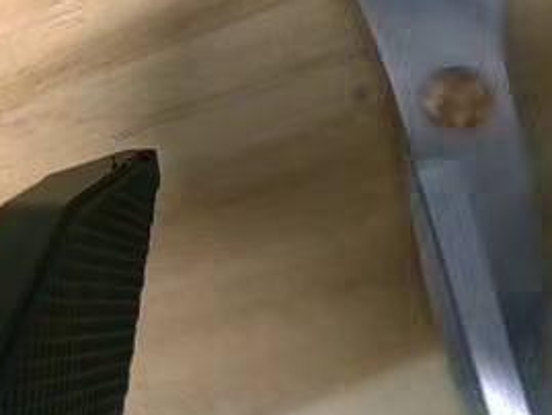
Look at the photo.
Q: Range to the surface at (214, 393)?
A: 0.121 m.
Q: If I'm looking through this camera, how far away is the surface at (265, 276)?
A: 0.120 m.
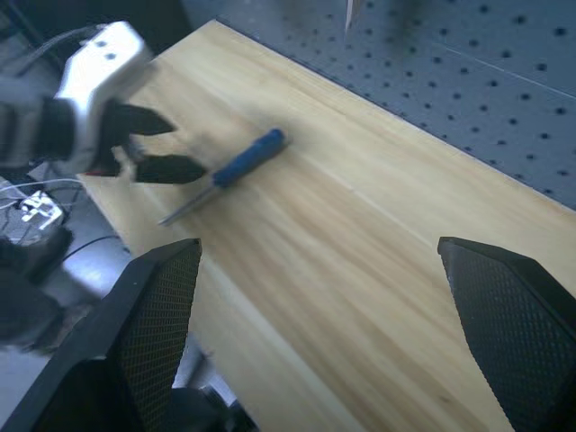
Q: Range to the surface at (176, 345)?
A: 0.083 m.
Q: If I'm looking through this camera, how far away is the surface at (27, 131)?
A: 0.231 m.
